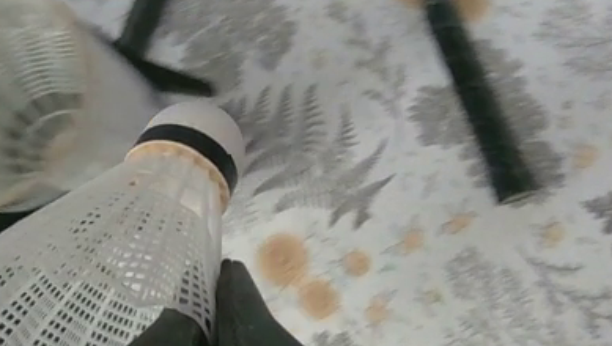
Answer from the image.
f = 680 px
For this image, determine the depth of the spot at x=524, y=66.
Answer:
It's roughly 51.8 centimeters from the lens.
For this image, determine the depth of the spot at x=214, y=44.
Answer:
About 57.1 centimeters.
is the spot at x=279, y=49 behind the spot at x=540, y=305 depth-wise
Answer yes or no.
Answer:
yes
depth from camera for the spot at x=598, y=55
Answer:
51.0 centimeters or so.
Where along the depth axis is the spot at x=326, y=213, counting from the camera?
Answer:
I'd estimate 52.6 centimeters.
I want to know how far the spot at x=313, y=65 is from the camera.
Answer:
Depth: 55.1 centimeters.
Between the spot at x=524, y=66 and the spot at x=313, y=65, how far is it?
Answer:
Around 15.6 centimeters, point to point.
